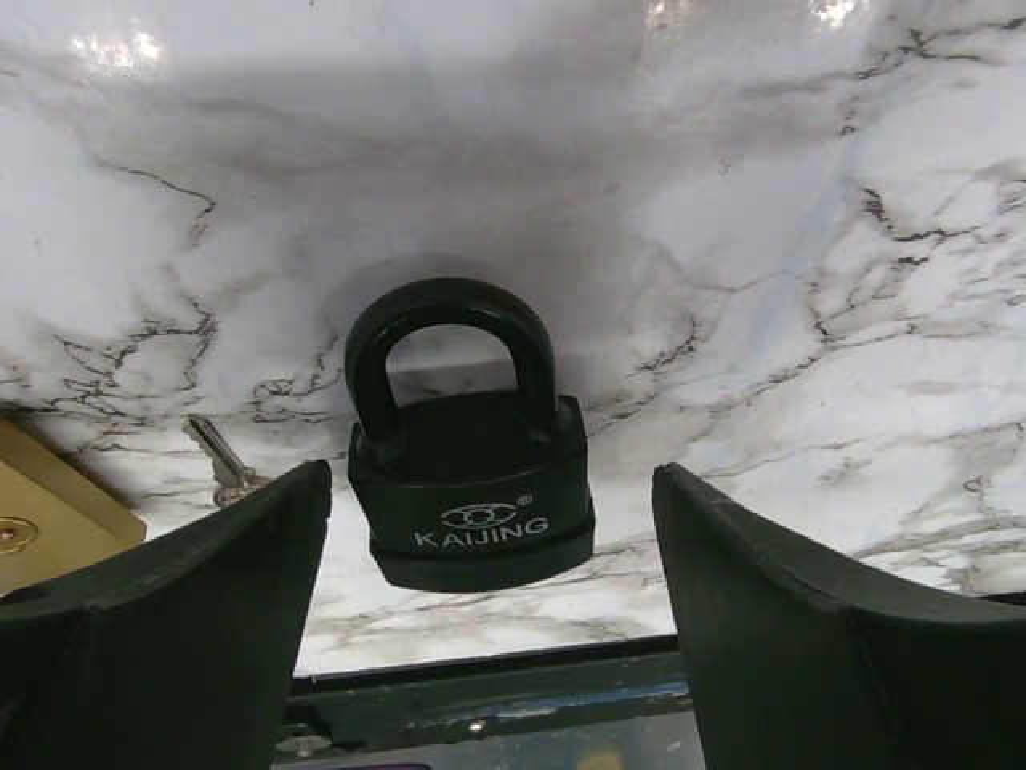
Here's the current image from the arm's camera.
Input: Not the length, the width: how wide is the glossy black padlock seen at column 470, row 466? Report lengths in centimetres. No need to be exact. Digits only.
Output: 5
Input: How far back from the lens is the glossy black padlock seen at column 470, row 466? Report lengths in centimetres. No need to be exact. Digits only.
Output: 13
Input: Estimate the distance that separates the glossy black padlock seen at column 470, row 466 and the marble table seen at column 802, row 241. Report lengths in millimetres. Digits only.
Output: 82
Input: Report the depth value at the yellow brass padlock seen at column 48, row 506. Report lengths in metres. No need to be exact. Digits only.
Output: 0.14
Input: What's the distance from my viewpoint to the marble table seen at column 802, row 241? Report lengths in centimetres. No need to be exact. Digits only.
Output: 13
